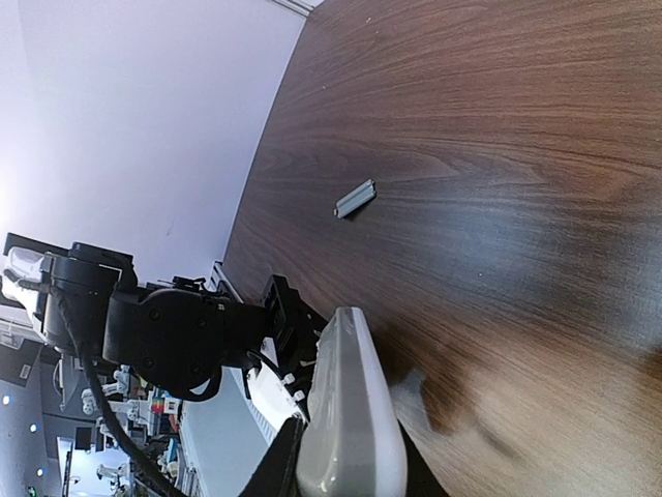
1. need distance pixel (409, 226) to pixel (459, 222)
(Unit: meters) Just the number.
0.058
2. does pixel (385, 150) sit further than 0.9 m away from the lens
no
3. Please report the distance between the lens and pixel (294, 179). (Unit: meters) Just the number.
0.563
4. hey which is further back, pixel (287, 328) or pixel (226, 90)
pixel (226, 90)
5. Let me know the depth of pixel (71, 373). (Unit: meters) Just the number.
0.822
6. Need depth of pixel (409, 226) from the camera. (Unit: meters) Just the number.
0.317
7. How far off is pixel (226, 90) from pixel (287, 328)? (Unit: meters) Just the number.
0.723
